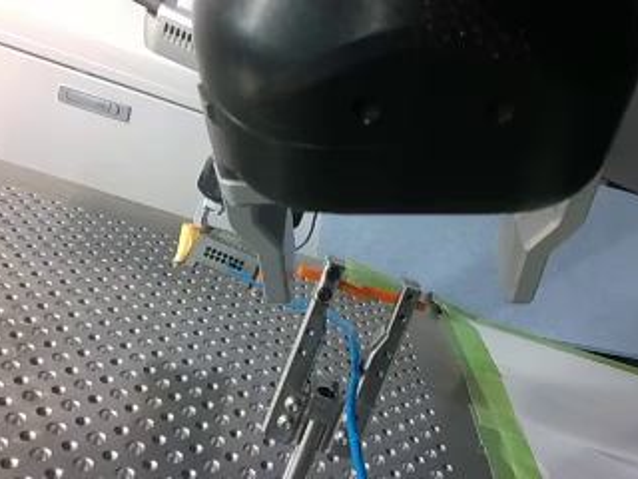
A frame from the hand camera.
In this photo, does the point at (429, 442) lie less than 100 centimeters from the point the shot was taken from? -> yes
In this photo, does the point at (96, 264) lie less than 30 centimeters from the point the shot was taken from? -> no
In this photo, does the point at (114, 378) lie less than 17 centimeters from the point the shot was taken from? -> no
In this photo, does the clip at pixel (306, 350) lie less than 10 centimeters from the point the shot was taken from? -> no
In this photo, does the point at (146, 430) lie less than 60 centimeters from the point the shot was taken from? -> yes
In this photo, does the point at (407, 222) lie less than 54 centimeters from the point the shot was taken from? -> no
